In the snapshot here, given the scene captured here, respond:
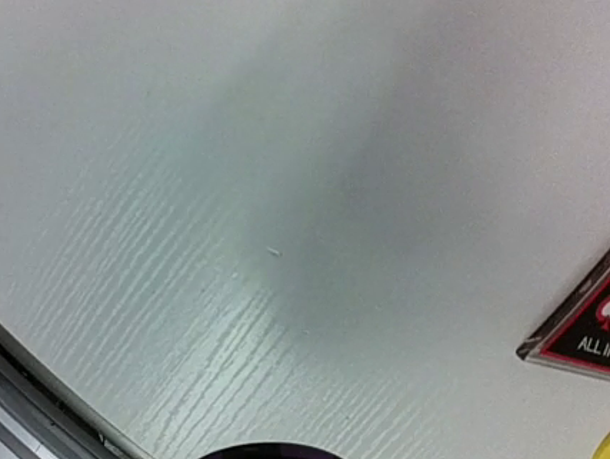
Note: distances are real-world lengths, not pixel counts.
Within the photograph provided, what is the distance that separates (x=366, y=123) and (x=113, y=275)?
11.9 cm

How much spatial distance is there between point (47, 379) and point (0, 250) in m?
0.06

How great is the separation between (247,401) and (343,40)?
15.0 centimetres

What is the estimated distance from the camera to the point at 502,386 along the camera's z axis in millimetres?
188

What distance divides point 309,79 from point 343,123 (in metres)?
0.02

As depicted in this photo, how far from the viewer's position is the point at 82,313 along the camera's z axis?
19.5cm

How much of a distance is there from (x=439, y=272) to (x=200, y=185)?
9.9 centimetres

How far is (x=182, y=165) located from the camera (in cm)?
18.8

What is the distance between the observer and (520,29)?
0.583 feet

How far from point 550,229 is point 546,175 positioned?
2.2 cm

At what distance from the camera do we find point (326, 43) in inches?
7.17

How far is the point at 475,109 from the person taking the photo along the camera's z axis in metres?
0.18

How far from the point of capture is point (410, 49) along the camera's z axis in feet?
0.59

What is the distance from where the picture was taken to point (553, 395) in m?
0.19

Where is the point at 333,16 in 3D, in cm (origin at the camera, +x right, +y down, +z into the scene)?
(1.2, -8.4, 18.1)

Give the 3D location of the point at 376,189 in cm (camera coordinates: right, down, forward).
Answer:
(2.7, -1.5, 18.5)

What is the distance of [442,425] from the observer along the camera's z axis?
19.1 centimetres

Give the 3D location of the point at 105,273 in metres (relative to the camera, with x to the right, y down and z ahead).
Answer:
(-0.084, 0.018, 0.193)
